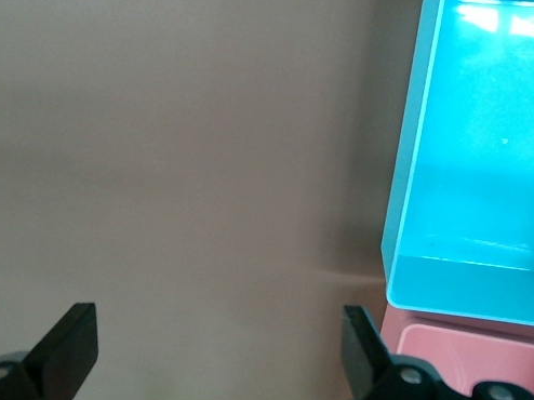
the blue bin located at <490, 230> fingertip range	17.0 inches.
